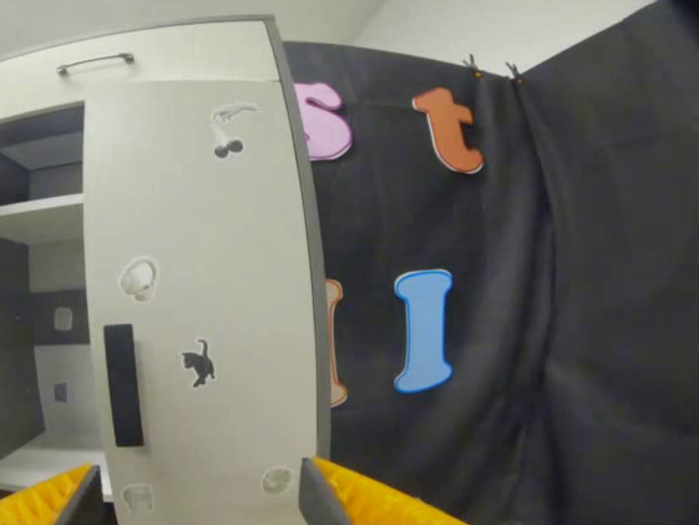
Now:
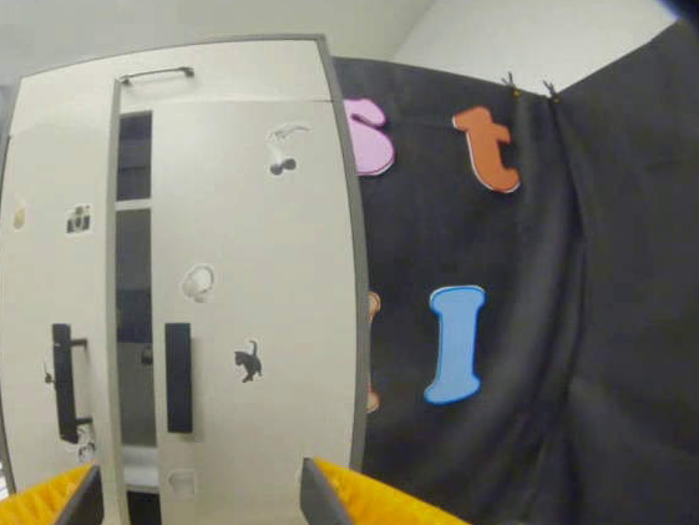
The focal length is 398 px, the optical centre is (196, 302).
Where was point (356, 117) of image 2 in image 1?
[311, 101]
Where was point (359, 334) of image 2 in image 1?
[318, 324]
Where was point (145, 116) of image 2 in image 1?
[79, 106]
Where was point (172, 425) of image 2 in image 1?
[119, 433]
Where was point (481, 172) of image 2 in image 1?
[443, 154]
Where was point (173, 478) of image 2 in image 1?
[128, 492]
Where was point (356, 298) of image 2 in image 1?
[313, 287]
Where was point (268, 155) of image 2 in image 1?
[212, 137]
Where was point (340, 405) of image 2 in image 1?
[301, 402]
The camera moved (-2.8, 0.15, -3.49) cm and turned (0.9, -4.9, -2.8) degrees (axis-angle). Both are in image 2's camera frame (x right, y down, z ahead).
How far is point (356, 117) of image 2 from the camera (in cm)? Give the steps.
Match in image 1: (311, 101)
Lens distortion: too large to triangulate
Depth by eye ~ 81.8 cm
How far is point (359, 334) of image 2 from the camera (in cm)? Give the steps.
Match in image 1: (318, 324)
Lens distortion: too large to triangulate
Depth by eye ~ 48.0 cm
